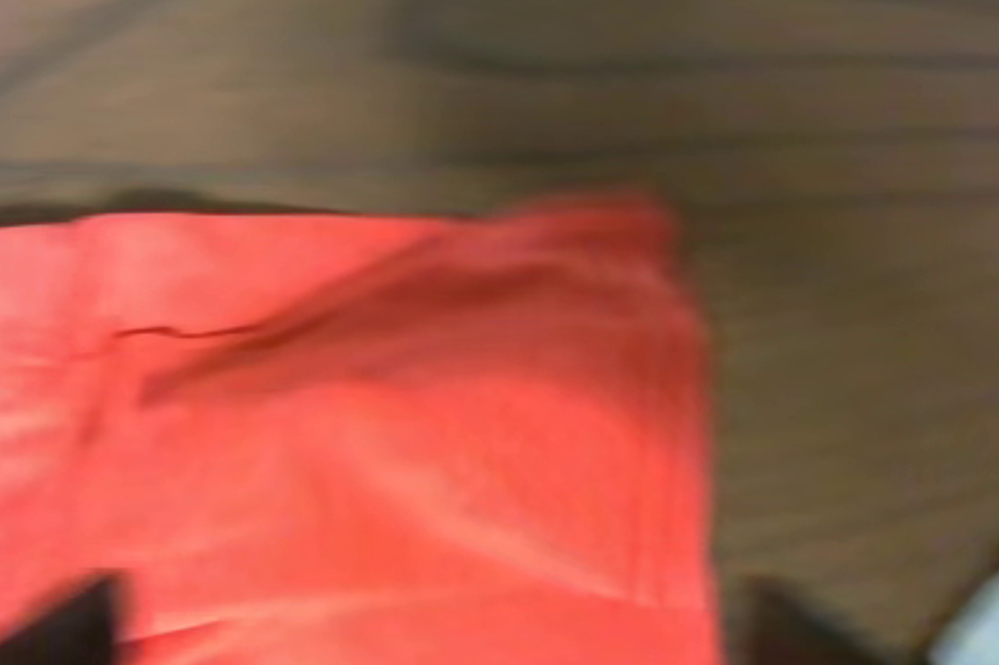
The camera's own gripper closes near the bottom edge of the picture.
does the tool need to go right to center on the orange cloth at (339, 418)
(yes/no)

No

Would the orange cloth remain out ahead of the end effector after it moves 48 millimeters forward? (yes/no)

Yes

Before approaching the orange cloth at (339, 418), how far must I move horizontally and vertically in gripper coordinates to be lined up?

Left 25 millimeters, down 25 millimeters

